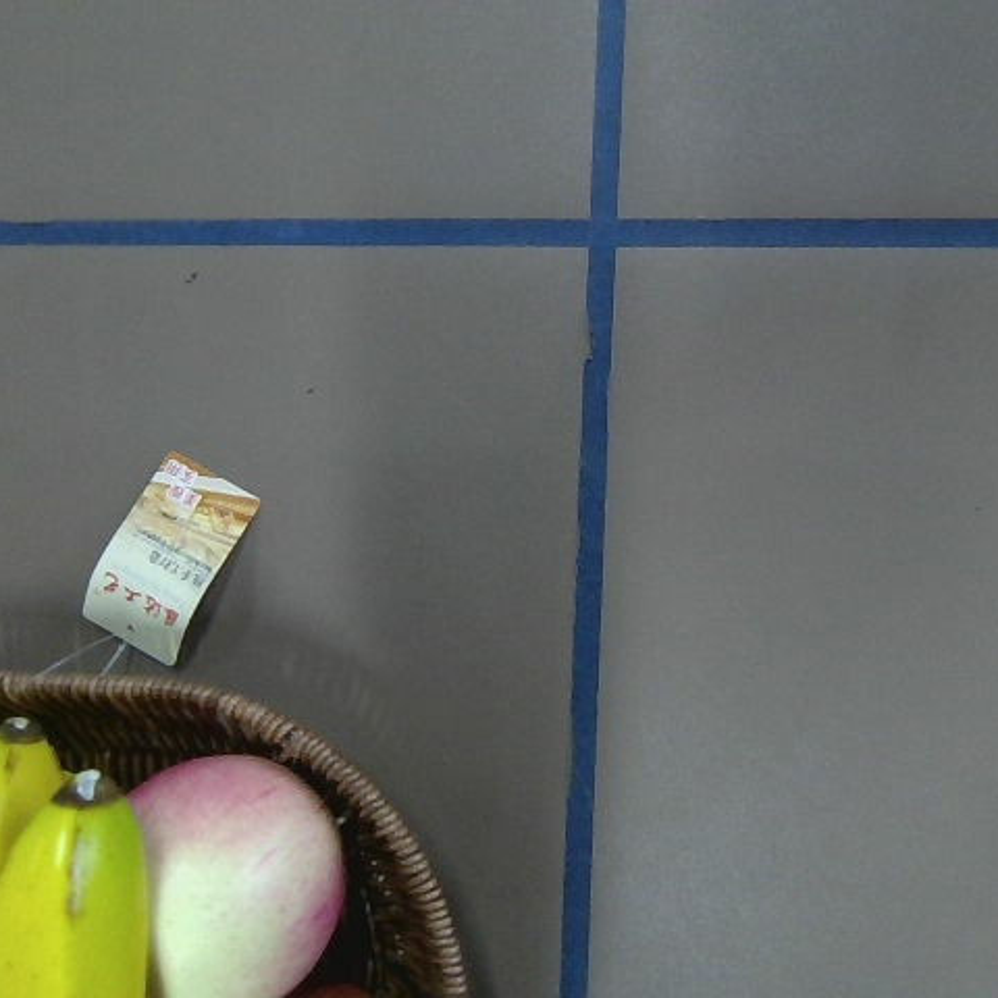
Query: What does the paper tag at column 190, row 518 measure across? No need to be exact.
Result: approx. 4 centimeters
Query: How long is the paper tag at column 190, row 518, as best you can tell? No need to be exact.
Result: approx. 7 centimeters
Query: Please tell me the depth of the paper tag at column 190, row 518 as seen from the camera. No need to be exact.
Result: approx. 37 centimeters
